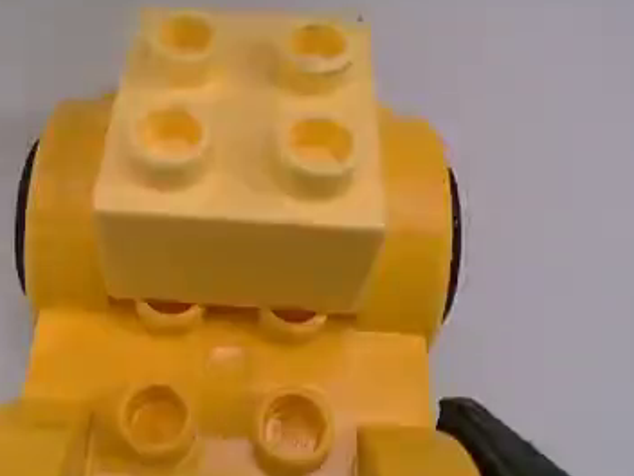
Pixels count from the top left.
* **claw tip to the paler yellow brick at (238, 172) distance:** 4.0 cm.
